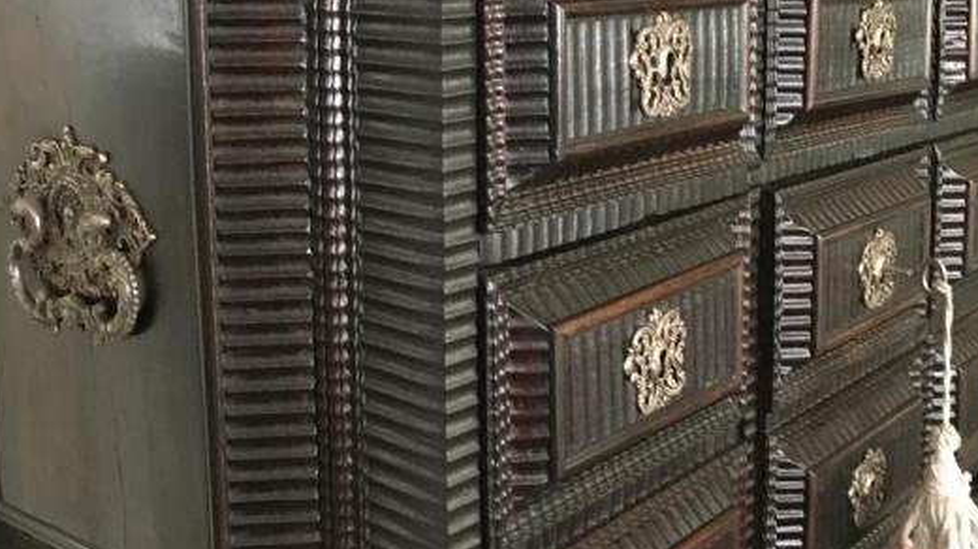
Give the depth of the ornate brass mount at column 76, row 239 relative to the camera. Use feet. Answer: Estimated at 4.0 feet.
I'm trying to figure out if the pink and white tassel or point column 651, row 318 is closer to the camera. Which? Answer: It looks like point column 651, row 318 is nearer.
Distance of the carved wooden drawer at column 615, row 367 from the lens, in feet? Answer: I'd say 3.8 feet.
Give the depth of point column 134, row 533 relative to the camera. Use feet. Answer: Close to 4.0 feet.
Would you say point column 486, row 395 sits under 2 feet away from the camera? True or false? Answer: False.
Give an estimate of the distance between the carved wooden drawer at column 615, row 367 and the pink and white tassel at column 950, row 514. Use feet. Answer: Approximately 1.1 feet.
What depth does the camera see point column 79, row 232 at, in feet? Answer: That's 4.0 feet.
